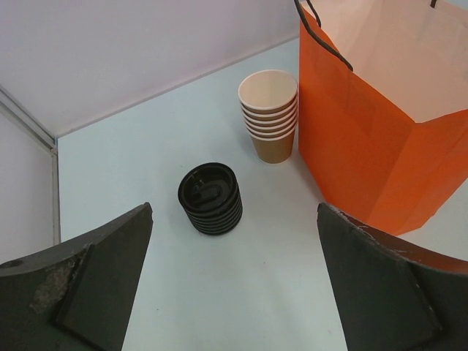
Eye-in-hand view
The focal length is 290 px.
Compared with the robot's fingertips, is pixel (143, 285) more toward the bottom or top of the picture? Pixel (143, 285) is closer to the bottom edge than the robot's fingertips.
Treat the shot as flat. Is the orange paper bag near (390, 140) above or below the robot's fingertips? In the shot, the orange paper bag near (390, 140) is above the robot's fingertips.
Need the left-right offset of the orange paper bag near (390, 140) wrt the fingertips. About 0.131 m to the right.
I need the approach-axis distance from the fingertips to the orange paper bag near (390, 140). About 0.093 m along the axis.
